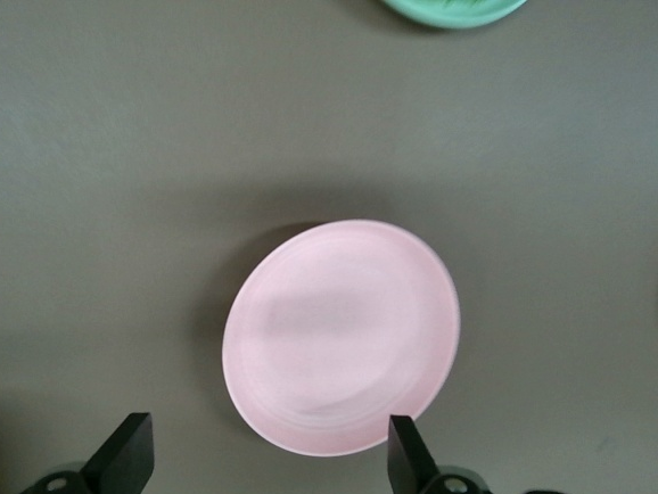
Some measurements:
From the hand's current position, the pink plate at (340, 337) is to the right.
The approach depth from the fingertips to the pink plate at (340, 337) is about 20.8 centimeters.
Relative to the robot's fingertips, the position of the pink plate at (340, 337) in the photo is higher.
